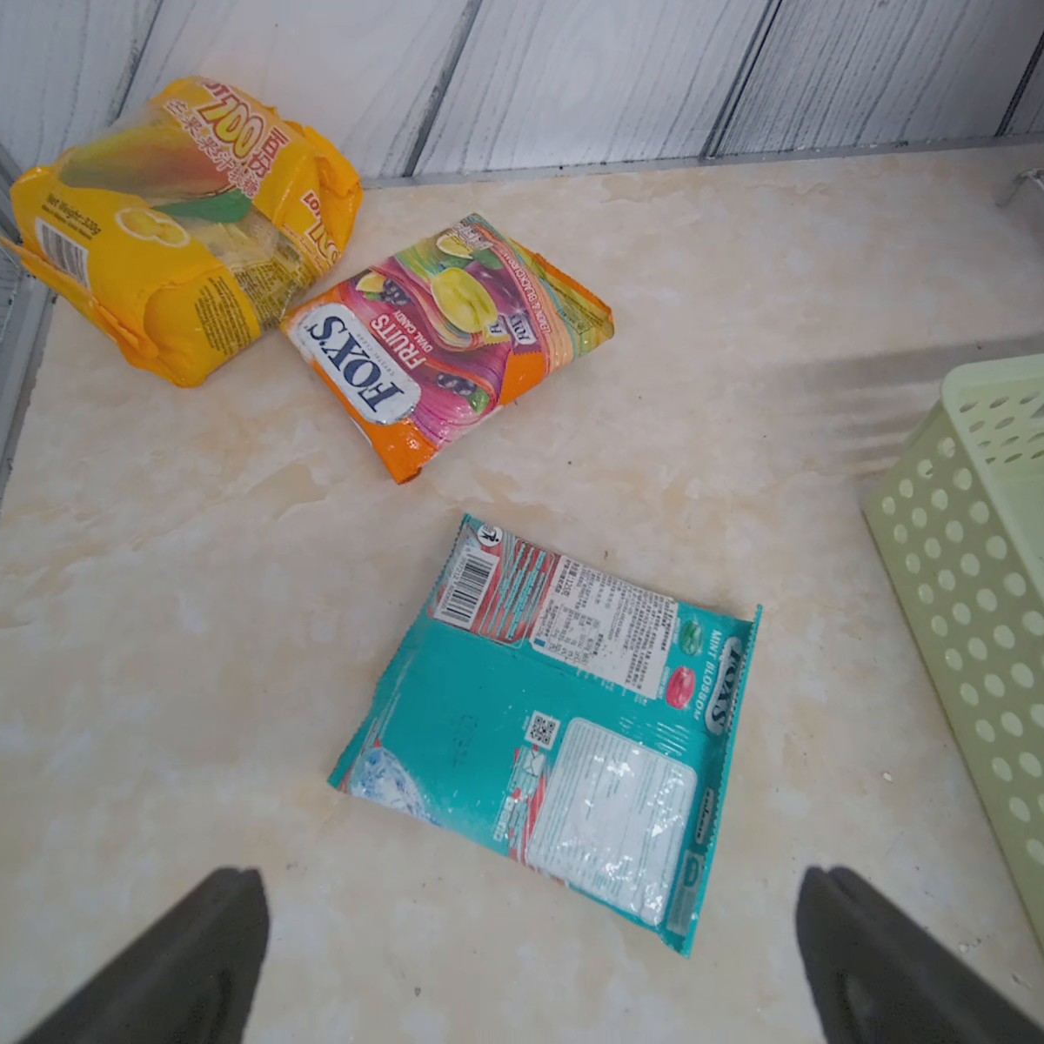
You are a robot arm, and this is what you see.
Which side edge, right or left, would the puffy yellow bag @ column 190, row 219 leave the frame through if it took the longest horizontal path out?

Right

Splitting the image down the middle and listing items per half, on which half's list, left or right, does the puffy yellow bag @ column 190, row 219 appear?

Left

